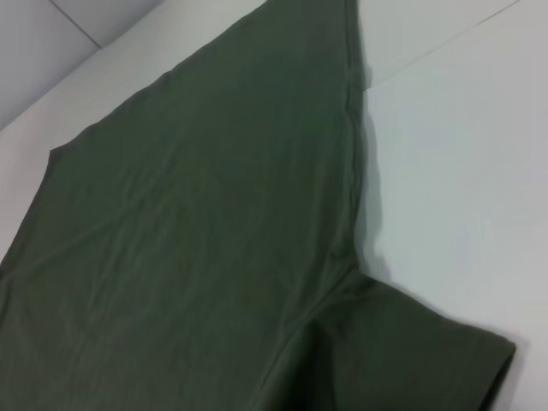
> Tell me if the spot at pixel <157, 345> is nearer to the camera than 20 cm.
no
